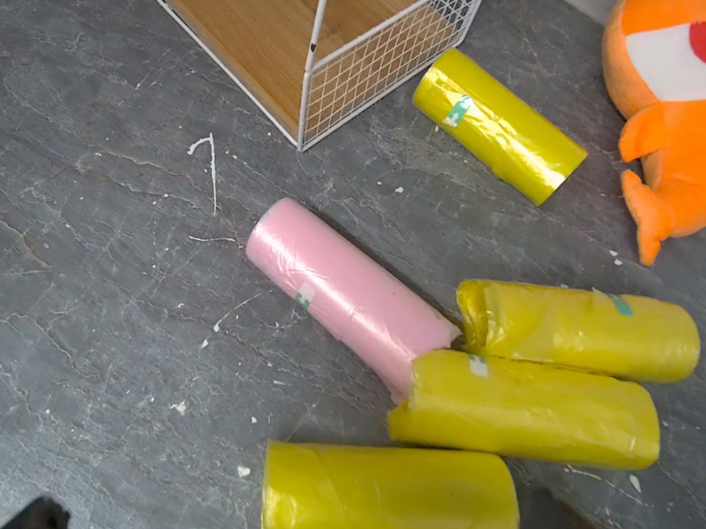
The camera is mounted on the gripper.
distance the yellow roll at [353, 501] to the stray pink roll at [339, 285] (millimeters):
111
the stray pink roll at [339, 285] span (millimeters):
123
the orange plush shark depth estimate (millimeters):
349
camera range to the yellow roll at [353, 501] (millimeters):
240
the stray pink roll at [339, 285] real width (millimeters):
50
